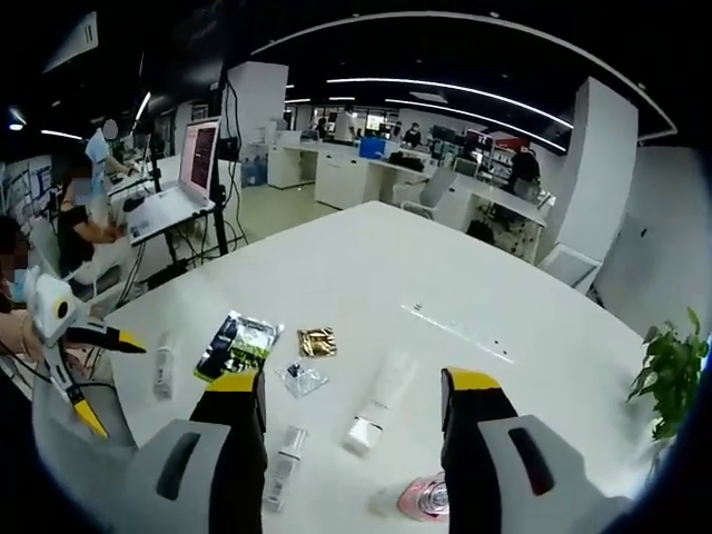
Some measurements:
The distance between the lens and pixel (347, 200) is 2.83 m.
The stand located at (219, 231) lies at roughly 0.77 m from the camera.
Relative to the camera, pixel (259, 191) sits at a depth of 3.40 m.
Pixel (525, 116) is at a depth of 3.57 m.
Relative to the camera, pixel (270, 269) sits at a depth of 0.57 m.
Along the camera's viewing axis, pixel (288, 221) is 2.52 m out.
